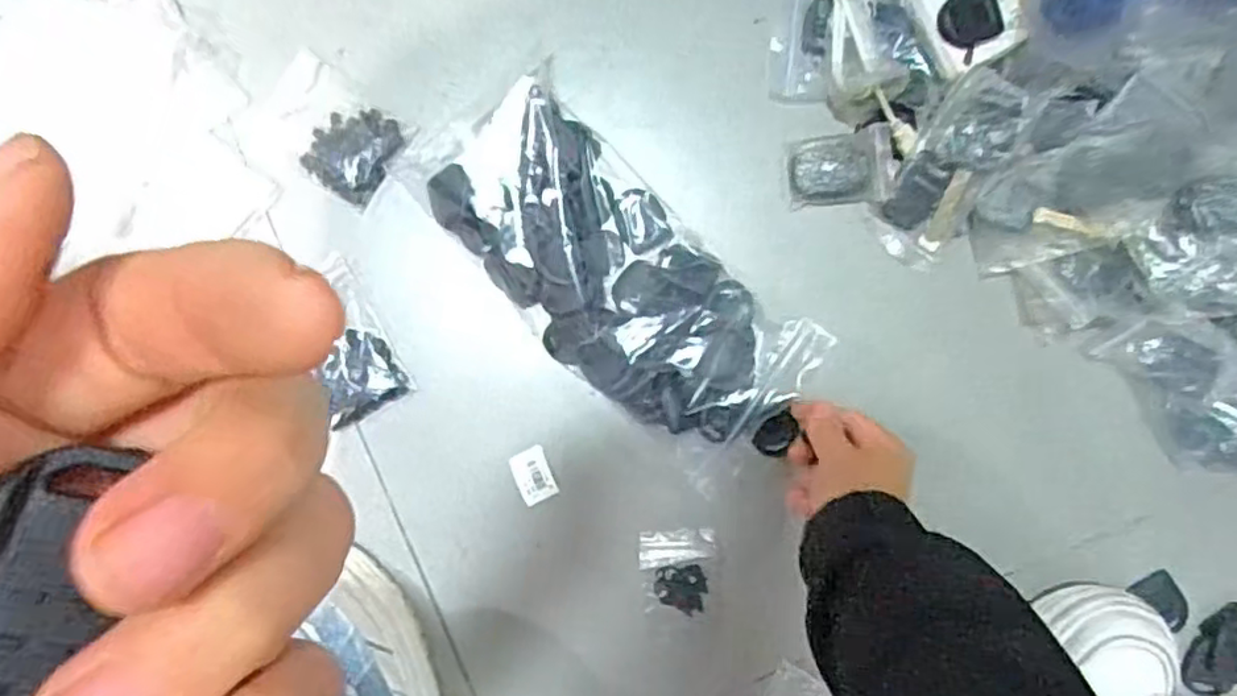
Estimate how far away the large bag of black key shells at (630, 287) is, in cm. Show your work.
Edges: (469, 136), (799, 438)
Actual size ≈ 28.2 cm
Size in the image = √((799 − 469)² + (438 − 136)²) = 447 px
Focal length ≈ 780 px
Depth = focal length × actual size / size in the image = 780 × 28.2 / 447 = 49.2 cm
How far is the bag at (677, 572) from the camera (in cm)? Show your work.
Edges: (686, 528), (687, 617)
Actual size ≈ 5.8 cm
Size in the image = √((687 − 686)² + (617 − 528)²) = 89 px
Depth = focal length × actual size / size in the image = 780 × 5.8 / 89 = 50.8 cm
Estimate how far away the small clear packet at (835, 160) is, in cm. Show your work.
Edges: (785, 165), (898, 165)
Actual size ≈ 7.3 cm
Size in the image = 898 − 785 = 113 px
Depth = focal length × actual size / size in the image = 780 × 7.3 / 113 = 50.4 cm
